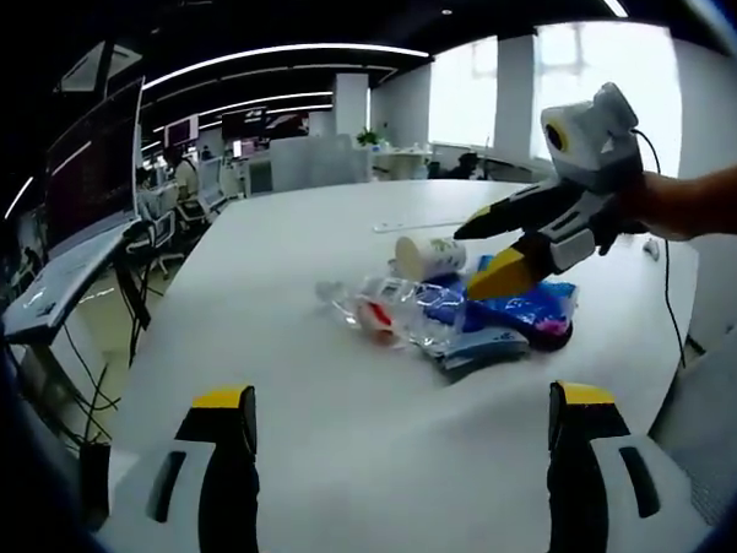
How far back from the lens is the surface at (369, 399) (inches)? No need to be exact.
8

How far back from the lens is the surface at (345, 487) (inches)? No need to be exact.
6

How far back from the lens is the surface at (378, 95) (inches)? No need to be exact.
214

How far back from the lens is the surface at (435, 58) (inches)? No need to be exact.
128

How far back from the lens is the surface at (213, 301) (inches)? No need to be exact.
14

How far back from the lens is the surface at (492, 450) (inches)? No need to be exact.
6

